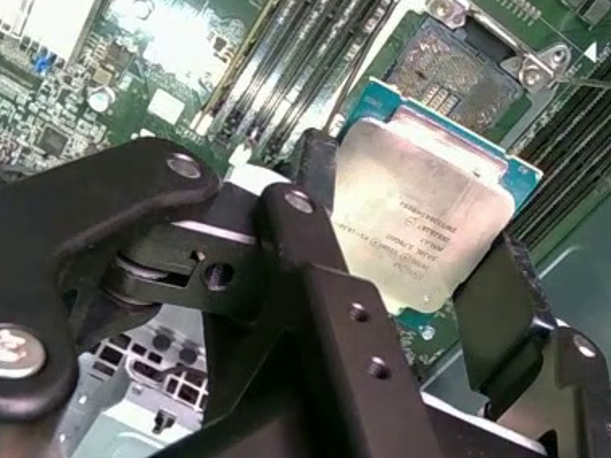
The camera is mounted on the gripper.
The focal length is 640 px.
what is distance between point (66, 142) and point (39, 50)
(Unit: millimeters) Leave out the unit.
42
Estimate how far from the lens the socket at (466, 66) is. (Unit: millimeters) Leave out the unit.
261
Give the depth of the cpu at (426, 218) relative to the camera. (Unit: millimeters) Leave out the unit.
149
does point (234, 194) sit closer to the lens than point (447, 178) does
(yes/no)
Yes
